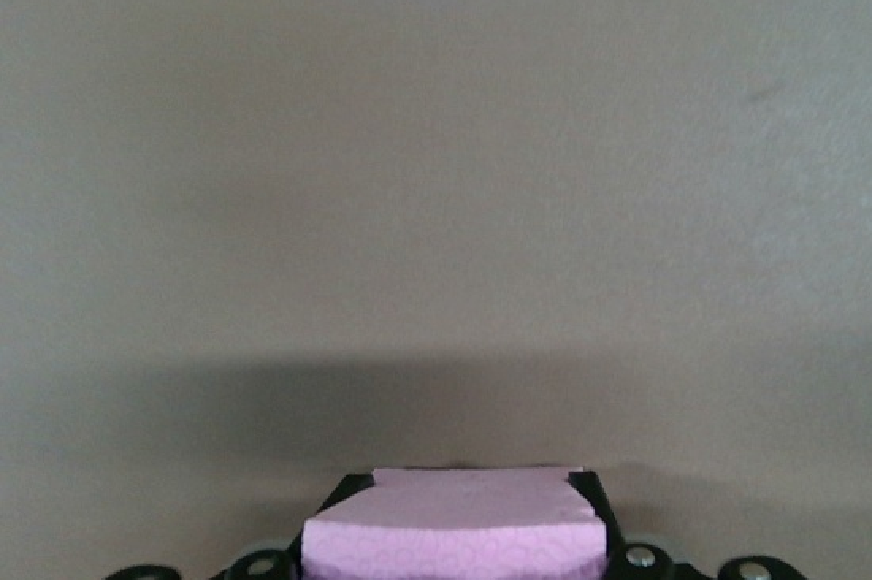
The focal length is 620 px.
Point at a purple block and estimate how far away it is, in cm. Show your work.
Position in the image: (438, 561)
Edges: (303, 560), (604, 560)
Apparent size = 604 - 303 = 301 px
Physical size ≈ 5.7 cm
Distance from the camera = focal length · physical size / apparent size = 620 · 5.7 / 301 = 11.7 cm
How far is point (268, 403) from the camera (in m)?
0.191
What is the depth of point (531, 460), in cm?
17.5
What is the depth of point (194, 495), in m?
0.196
